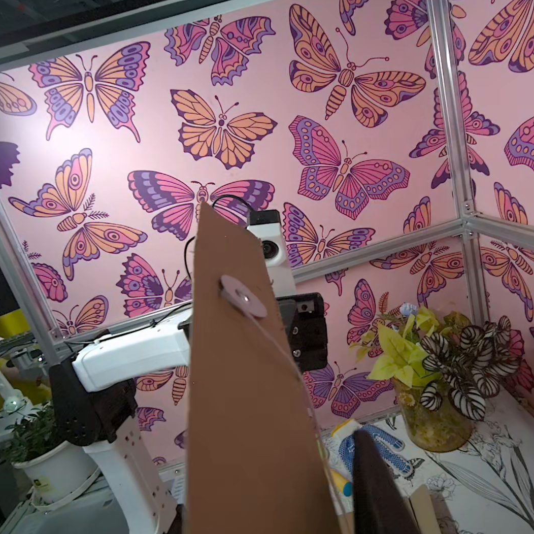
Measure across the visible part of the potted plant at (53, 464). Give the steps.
Physical span ≈ 21.7 cm
Opposite edges: (20, 420), (73, 491)
Span in pixels = √((73 - 20)² + (491 - 420)²) = 89 px
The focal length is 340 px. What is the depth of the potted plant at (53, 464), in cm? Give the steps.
Depth = focal length · physical span / span in pixels = 340 · 21.7 / 89 = 82.9 cm
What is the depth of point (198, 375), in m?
0.078
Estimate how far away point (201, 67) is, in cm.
72.2
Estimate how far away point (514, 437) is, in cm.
71.1
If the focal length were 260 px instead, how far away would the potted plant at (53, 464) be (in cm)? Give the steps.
Depth = focal length · physical span / span in pixels = 260 · 21.7 / 89 = 63.4 cm
